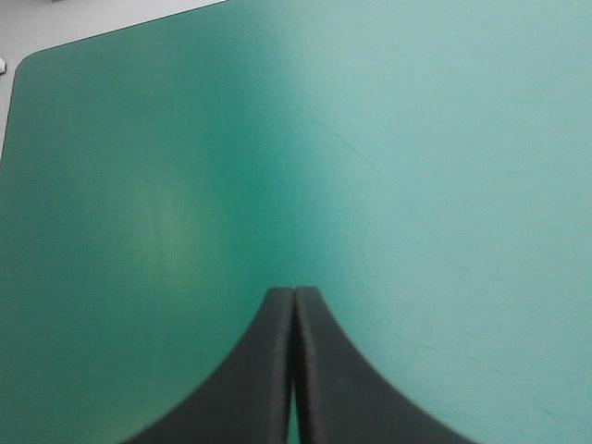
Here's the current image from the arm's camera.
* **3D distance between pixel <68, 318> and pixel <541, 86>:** 52 centimetres.
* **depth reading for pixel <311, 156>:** 48 centimetres.
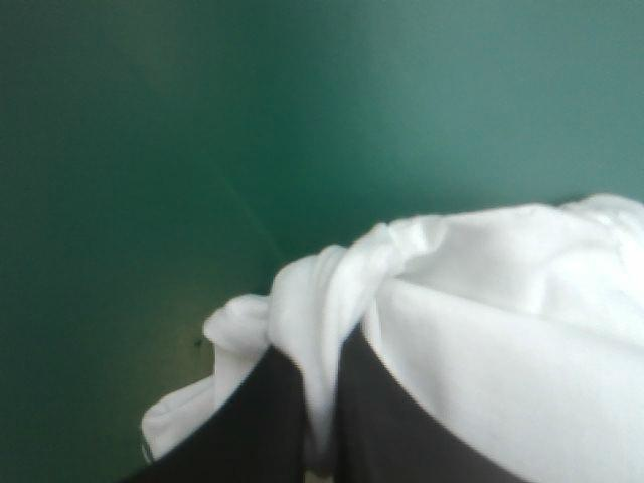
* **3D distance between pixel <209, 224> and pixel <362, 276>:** 6 centimetres.
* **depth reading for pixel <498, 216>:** 12 centimetres.
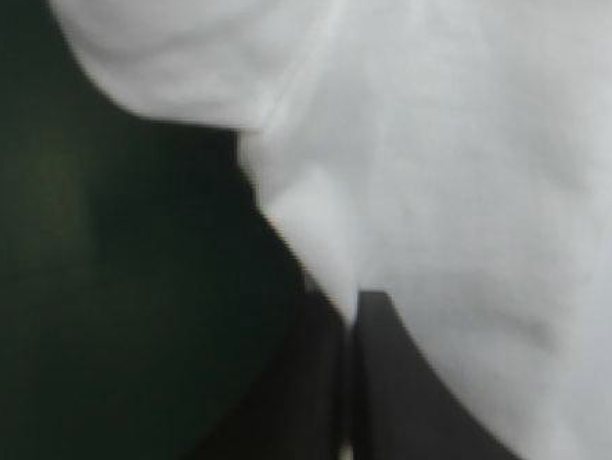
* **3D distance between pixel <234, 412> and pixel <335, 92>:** 6 centimetres.
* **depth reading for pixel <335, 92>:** 12 centimetres.
